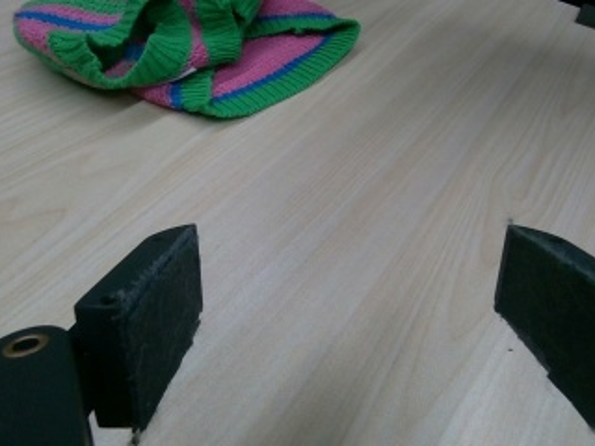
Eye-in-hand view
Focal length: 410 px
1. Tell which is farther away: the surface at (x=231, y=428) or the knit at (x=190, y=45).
The knit at (x=190, y=45)
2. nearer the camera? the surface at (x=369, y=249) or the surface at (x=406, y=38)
The surface at (x=369, y=249)
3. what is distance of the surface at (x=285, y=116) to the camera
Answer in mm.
~239 millimetres
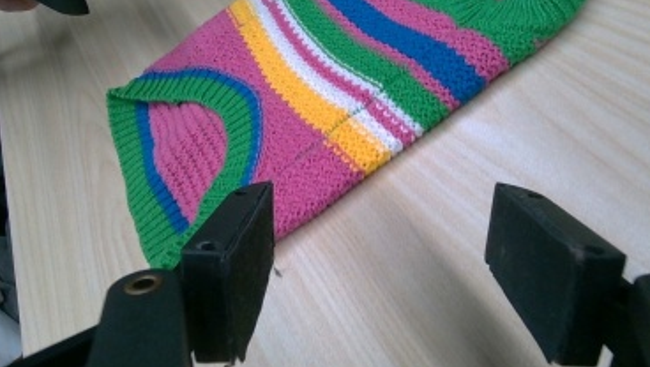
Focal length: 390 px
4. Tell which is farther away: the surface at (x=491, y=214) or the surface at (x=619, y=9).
The surface at (x=619, y=9)
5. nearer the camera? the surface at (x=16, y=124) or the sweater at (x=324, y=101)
The sweater at (x=324, y=101)
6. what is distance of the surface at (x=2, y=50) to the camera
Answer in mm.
~365 millimetres
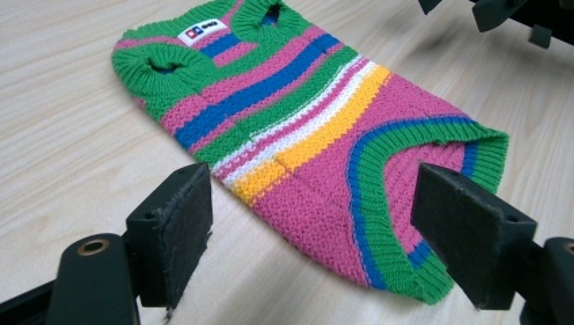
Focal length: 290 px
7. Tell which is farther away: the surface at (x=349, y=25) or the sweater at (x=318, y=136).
The surface at (x=349, y=25)
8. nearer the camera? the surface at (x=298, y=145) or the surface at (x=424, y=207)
The surface at (x=424, y=207)
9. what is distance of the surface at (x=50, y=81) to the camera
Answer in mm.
~189 millimetres
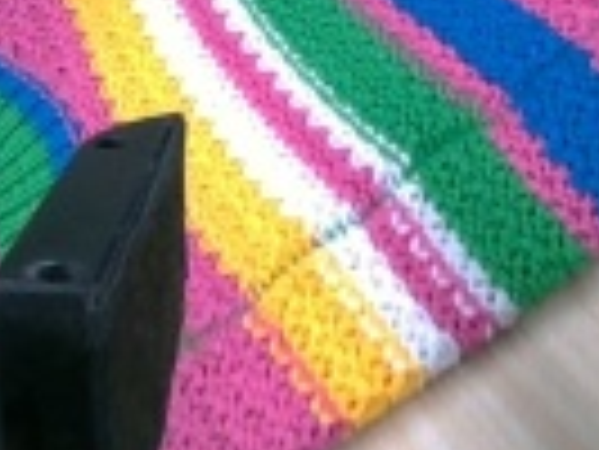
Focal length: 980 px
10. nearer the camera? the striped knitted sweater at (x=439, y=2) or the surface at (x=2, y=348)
The surface at (x=2, y=348)
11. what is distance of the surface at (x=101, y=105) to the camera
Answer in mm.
~193 millimetres
